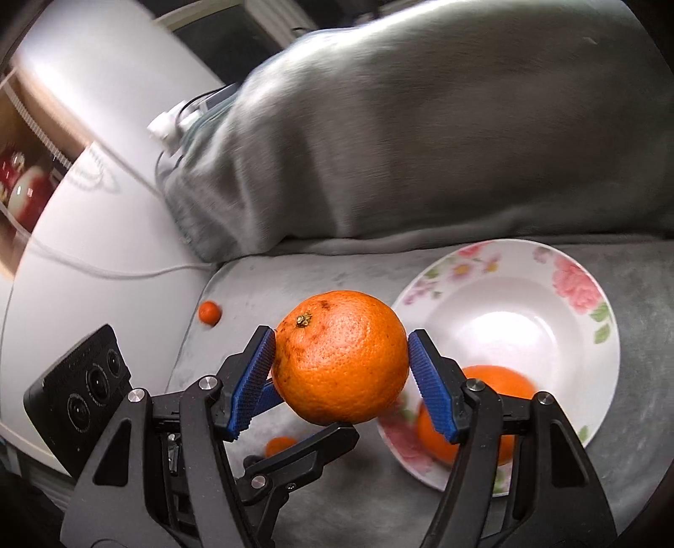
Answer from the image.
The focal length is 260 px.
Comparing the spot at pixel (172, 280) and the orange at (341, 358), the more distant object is the spot at pixel (172, 280).
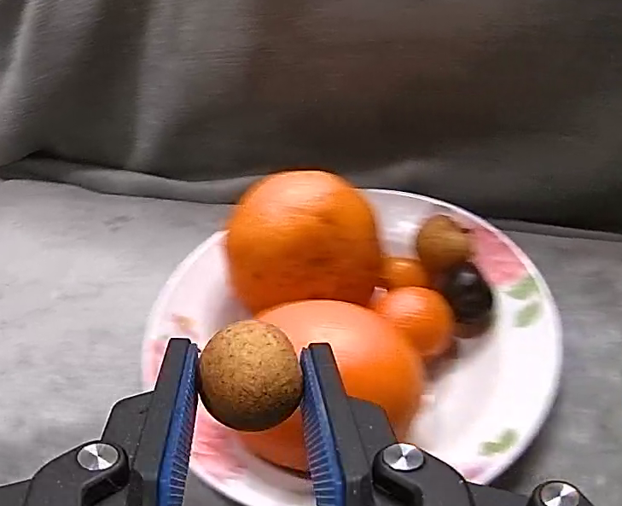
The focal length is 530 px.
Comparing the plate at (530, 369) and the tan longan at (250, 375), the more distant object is the plate.
